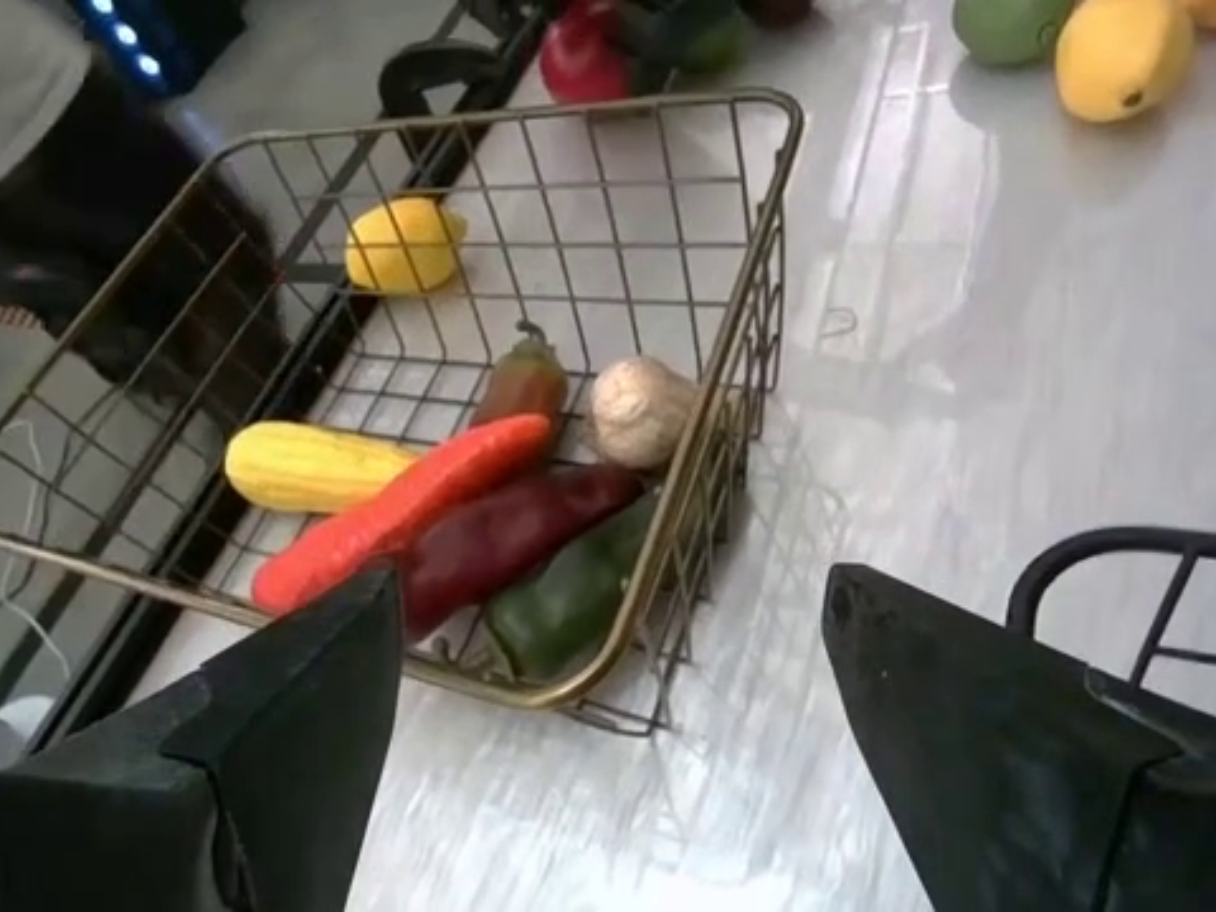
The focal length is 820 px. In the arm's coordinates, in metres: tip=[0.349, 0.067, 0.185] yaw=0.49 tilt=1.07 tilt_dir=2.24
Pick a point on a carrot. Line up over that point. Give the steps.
Carrot: pixel (396, 507)
Spot straight below the gripper: (768, 904)
Gap right in the image ≈ -0.113 m
Gap up in the image ≈ 0.135 m
Image right, in the arm's axes = (cos(yaw), sin(yaw)) = (cos(0.49), sin(0.49)) = (0.882, 0.471)
Image up, in the arm's axes = (-sin(yaw), cos(yaw)) = (-0.471, 0.882)
Move = gap right × image right + gap up × image up = -0.113 × (0.882, 0.471) + 0.135 × (-0.471, 0.882) = (-0.163, 0.066) m
New position = tip + move = (0.349, 0.067) + (-0.163, 0.066) = (0.186, 0.133) m
Distance to move = √((-0.163)² + 0.066²) = 0.176 m
Already lined up (within 0.02 m)? 0.176 ≥ 0.02, so no
